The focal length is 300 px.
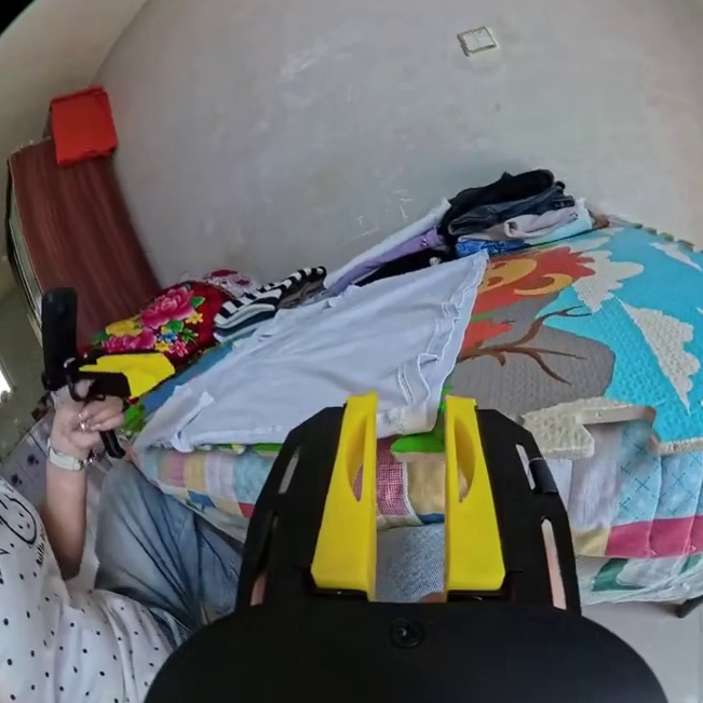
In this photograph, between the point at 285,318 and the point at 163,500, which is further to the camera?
the point at 285,318

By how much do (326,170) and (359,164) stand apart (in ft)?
0.541

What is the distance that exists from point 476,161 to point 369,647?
1.434m

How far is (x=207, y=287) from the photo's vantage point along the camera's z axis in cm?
159.8

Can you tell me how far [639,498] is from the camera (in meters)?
0.143

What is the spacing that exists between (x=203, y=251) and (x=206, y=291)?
1.560 feet

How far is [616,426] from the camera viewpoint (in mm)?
172

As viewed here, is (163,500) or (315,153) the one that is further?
(315,153)

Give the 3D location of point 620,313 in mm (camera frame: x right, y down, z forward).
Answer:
(290, -55, 251)

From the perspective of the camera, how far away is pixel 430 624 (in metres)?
0.038

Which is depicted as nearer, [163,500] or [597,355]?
[597,355]

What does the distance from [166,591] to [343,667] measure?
77.3 cm

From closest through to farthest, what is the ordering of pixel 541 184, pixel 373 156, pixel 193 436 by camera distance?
pixel 193 436 < pixel 541 184 < pixel 373 156

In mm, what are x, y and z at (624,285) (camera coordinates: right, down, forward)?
(359, -106, 301)

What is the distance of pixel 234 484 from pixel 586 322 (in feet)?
1.650

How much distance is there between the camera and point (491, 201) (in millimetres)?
792

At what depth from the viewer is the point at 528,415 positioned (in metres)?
0.197

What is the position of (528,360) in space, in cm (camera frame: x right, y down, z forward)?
(16.7, 0.4, 25.8)

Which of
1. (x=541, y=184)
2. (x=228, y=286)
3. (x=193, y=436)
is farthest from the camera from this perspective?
(x=228, y=286)

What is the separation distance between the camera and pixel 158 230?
1.945m

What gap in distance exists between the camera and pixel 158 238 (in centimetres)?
197.3

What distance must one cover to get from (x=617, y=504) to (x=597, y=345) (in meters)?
0.149

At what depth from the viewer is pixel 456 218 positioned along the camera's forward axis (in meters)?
0.855
